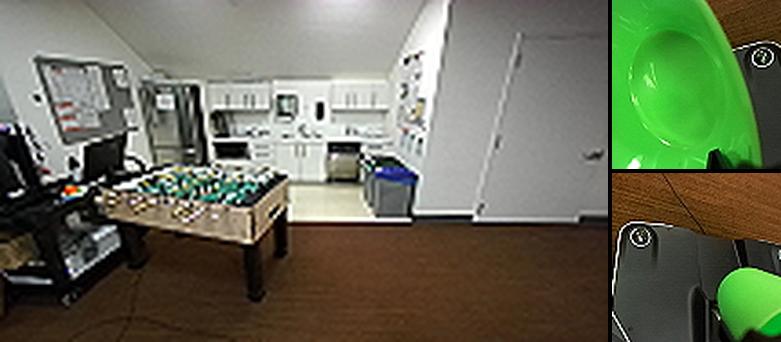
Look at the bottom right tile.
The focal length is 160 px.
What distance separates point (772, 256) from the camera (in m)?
0.641

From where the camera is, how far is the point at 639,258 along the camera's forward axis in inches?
17.09

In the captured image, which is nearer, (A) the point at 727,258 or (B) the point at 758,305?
(B) the point at 758,305

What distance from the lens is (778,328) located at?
162mm

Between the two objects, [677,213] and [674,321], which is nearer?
[674,321]

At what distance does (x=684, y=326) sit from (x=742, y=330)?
0.989 ft

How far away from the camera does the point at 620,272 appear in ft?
1.336

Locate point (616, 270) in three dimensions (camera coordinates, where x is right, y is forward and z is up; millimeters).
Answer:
(-198, 406, -33)

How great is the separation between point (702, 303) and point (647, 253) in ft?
0.662

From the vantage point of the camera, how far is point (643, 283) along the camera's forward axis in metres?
0.417

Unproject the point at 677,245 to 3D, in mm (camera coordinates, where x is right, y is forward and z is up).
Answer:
(-56, 486, 35)

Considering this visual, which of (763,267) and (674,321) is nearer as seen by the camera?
(674,321)

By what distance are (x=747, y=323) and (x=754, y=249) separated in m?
0.528

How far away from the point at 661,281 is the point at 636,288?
0.064 m

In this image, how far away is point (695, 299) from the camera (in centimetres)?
43.9

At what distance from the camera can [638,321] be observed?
385 millimetres

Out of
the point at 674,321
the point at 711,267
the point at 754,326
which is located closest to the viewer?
the point at 754,326

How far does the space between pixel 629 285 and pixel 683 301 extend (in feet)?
0.465

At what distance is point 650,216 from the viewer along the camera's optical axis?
1.895ft

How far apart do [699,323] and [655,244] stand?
243 mm

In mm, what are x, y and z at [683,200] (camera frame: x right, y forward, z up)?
(-61, 739, 257)

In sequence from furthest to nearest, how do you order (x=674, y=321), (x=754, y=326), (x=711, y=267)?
(x=711, y=267) → (x=674, y=321) → (x=754, y=326)

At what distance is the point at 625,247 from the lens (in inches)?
17.00
